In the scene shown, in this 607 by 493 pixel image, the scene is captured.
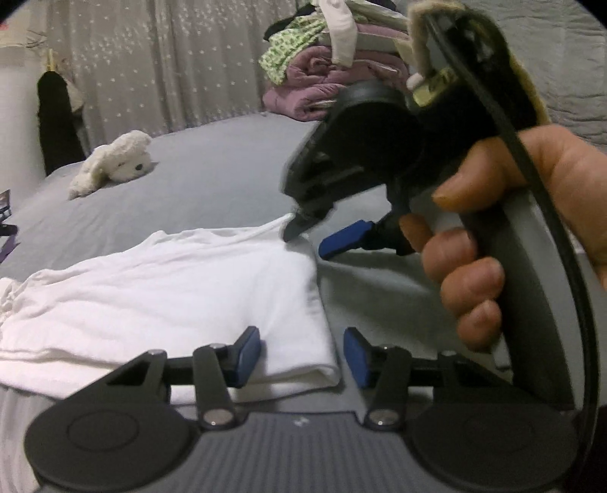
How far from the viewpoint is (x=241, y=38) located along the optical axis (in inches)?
72.07

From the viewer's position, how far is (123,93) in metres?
1.786

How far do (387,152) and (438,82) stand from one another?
4.3cm

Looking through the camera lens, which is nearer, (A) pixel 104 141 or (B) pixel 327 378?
(B) pixel 327 378

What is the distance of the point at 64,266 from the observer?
265 millimetres

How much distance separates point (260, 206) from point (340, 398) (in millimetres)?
247

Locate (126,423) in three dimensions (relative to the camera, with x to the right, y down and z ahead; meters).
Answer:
(-0.041, 0.037, 0.050)

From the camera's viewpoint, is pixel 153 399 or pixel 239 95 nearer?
pixel 153 399

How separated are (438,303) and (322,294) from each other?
7.9 centimetres

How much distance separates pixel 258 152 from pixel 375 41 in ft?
2.543

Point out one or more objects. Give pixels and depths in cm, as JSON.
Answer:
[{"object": "grey bed", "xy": [213, 178], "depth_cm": 44.8}]

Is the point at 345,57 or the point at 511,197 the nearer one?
the point at 511,197

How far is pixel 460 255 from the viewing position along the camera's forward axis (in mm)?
99

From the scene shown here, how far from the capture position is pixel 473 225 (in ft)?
0.332

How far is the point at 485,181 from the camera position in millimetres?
82

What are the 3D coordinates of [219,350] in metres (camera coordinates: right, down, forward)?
(-0.030, 0.031, 0.100)

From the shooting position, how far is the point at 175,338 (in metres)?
0.160

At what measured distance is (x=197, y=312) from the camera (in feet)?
0.601
